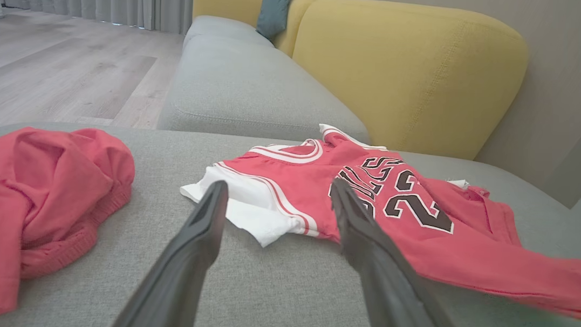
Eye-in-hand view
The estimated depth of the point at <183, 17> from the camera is 3127 mm.
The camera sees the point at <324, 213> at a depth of 286 mm.
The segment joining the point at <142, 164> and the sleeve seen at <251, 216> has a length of 163 mm.
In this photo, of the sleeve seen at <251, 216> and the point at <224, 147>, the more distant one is the point at <224, 147>.
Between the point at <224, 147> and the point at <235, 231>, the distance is 181 mm.
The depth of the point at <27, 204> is 173 mm.
